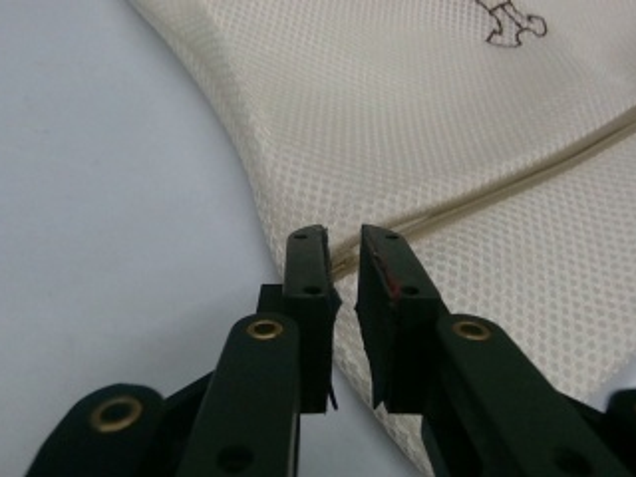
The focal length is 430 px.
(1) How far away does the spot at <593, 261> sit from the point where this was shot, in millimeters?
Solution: 172 millimeters
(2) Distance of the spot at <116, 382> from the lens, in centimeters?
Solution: 13.8 centimeters
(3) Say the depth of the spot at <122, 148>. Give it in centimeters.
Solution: 18.9 centimeters
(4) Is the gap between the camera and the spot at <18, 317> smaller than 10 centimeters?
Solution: Nope
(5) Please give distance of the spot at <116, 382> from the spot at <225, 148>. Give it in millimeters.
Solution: 107 millimeters
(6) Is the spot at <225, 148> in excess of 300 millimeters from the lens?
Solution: Nope
